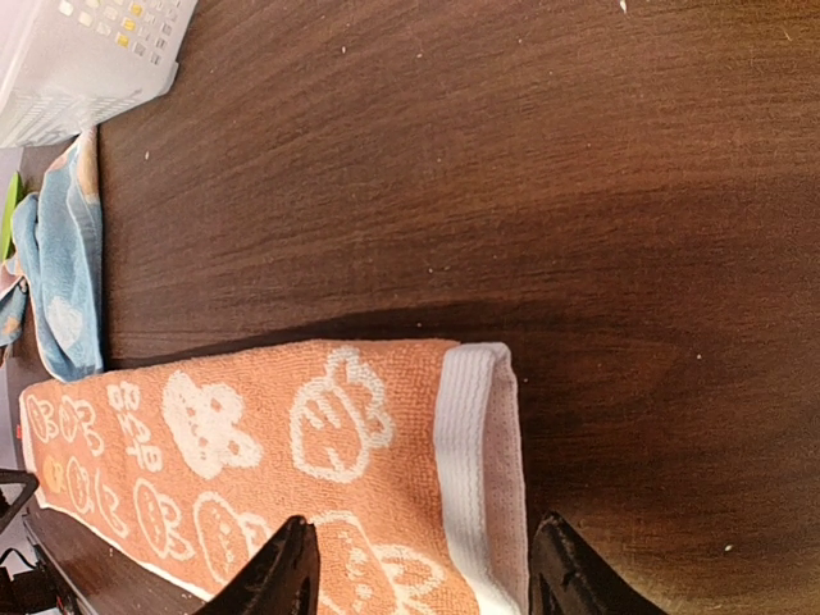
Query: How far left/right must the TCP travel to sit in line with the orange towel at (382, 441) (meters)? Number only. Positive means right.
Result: -0.011
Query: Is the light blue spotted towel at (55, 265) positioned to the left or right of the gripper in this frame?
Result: left
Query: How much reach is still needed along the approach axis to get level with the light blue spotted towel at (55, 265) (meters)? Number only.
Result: 0.190
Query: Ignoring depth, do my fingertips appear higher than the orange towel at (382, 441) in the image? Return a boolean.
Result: false
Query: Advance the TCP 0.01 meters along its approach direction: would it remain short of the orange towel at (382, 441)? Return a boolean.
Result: true
